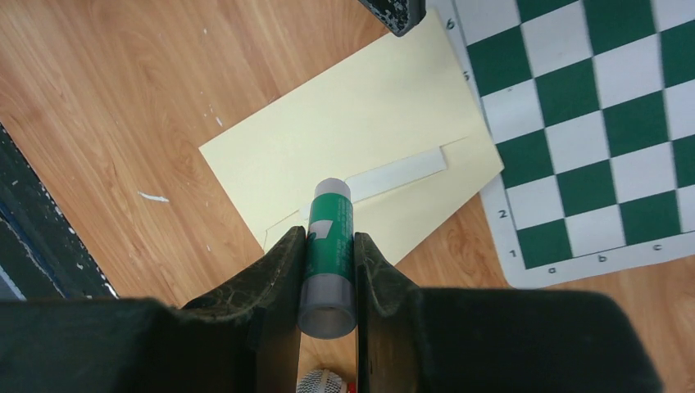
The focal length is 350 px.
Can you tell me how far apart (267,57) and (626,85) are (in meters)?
0.255

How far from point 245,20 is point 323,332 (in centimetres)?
24.3

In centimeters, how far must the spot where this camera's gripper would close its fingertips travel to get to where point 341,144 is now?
14.8

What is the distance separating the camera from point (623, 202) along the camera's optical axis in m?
0.261

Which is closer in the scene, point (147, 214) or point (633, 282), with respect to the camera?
point (633, 282)

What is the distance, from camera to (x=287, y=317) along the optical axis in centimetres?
10.1

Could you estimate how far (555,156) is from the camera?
0.258 meters

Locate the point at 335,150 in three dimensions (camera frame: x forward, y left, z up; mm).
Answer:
(287, 7, 36)

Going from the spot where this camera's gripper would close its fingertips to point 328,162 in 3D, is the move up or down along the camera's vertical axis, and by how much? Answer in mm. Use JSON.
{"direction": "up", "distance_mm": 44}

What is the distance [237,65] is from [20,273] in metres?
0.366

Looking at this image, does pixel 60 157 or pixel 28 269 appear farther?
pixel 28 269

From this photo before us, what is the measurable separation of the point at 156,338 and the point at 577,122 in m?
0.289

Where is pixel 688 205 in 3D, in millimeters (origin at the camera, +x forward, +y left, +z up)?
(253, -251, -8)

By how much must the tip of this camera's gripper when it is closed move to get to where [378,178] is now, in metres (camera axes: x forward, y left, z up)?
(0.139, -0.034, 0.031)

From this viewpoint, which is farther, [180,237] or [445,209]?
[180,237]

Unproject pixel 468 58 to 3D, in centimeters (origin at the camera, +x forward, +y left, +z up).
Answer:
(24.7, -8.8, 9.6)

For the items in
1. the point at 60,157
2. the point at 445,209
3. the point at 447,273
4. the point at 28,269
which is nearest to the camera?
the point at 445,209

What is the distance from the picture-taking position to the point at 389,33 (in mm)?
250

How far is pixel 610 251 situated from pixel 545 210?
62 mm

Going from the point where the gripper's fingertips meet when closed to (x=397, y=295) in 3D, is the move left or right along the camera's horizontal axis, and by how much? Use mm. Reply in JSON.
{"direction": "right", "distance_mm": 18}

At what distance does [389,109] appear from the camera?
0.268m

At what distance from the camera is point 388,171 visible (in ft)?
0.934

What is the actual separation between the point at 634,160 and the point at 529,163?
0.071 metres

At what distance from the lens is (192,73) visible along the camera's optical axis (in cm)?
28.8

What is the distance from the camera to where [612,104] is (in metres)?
0.240

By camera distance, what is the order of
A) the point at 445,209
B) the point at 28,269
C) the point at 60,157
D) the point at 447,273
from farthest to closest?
the point at 28,269
the point at 60,157
the point at 447,273
the point at 445,209

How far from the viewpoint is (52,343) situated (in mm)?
31
